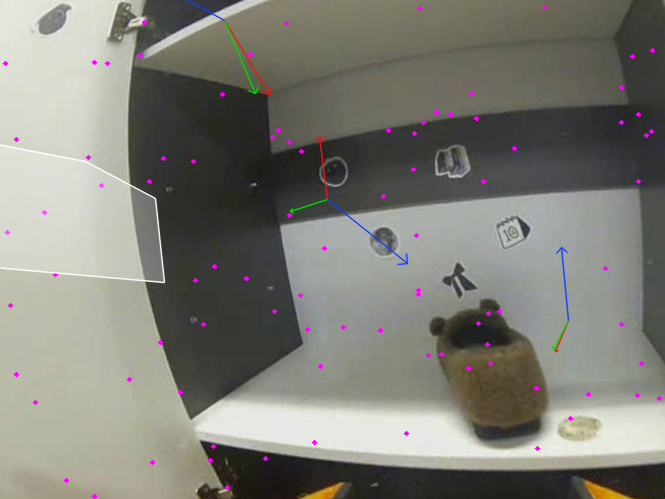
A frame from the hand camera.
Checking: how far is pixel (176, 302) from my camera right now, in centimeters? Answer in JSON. {"answer_cm": 44.0}
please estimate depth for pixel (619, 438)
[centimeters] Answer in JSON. {"answer_cm": 23.4}
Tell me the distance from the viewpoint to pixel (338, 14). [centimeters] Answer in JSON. {"answer_cm": 38.2}
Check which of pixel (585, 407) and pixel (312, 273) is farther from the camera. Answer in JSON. {"answer": "pixel (312, 273)"}
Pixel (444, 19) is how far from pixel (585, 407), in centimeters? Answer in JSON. {"answer_cm": 47.3}
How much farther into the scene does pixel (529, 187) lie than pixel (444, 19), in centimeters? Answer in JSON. {"answer_cm": 9.1}
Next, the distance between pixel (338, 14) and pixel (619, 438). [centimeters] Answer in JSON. {"answer_cm": 50.1}
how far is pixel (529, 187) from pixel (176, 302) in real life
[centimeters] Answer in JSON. {"answer_cm": 44.1}
